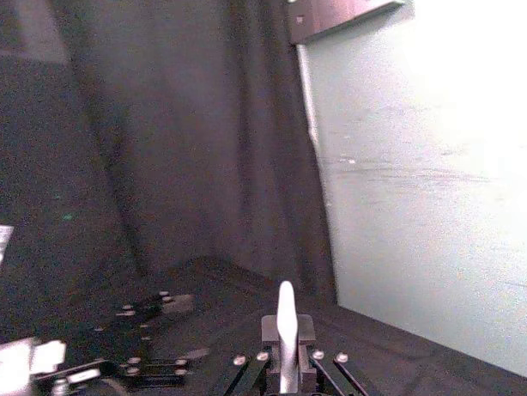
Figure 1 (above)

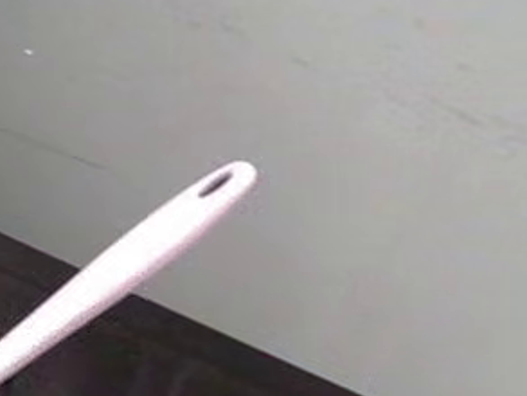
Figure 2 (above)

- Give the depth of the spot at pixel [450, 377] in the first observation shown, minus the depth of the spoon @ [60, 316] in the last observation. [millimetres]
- 194 millimeters
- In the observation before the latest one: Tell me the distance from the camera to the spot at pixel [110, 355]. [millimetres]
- roughly 314 millimeters
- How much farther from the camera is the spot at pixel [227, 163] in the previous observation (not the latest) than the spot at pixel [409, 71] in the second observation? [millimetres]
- 153 millimeters
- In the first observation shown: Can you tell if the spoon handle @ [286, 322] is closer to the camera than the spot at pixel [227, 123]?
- yep
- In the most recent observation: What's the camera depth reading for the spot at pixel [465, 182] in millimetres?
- roughly 706 millimeters
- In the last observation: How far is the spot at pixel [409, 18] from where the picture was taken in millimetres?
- roughly 668 millimeters
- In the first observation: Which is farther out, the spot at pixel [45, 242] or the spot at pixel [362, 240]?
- the spot at pixel [362, 240]
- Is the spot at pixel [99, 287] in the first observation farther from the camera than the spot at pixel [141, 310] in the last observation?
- yep
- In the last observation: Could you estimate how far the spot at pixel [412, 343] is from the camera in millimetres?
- roughly 764 millimeters
